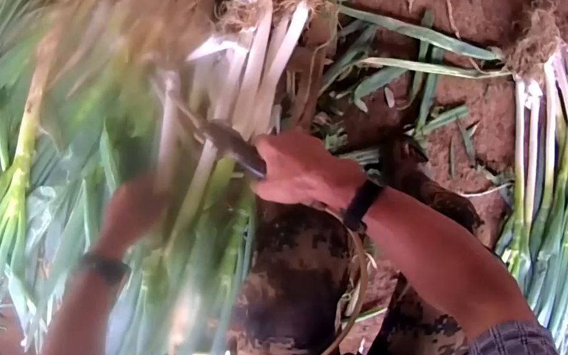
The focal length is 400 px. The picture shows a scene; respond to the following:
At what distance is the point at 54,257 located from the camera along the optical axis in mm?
574

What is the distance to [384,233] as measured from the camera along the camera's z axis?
39.9 centimetres

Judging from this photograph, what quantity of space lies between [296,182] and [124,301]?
1.057 feet

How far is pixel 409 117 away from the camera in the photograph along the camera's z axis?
0.909 m

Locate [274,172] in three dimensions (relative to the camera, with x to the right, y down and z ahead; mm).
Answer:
(-11, -5, 450)

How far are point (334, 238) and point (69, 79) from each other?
1.551ft

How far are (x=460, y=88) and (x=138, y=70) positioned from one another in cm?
76.3

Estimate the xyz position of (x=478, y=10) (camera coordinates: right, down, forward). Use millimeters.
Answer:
(554, -400, 916)

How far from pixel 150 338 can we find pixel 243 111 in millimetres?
372

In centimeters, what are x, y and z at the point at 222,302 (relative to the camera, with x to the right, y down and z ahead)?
(-8.4, 19.3, 57.8)

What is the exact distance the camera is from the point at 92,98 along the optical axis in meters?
0.574

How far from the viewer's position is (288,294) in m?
0.477

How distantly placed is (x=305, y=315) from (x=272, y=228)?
4.81 inches

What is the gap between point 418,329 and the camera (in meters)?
0.452

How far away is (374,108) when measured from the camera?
92.3 cm

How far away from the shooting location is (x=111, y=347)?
0.538m

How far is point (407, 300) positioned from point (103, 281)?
37.1 cm

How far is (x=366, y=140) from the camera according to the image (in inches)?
36.23
